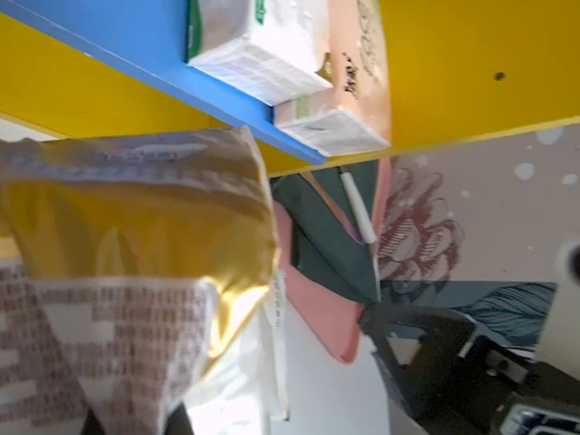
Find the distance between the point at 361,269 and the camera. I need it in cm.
76.6 centimeters.
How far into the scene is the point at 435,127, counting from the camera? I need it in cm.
Roughly 38.6 centimeters.
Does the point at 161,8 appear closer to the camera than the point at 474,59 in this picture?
Yes.
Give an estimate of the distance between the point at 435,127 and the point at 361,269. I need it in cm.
40.1 centimeters
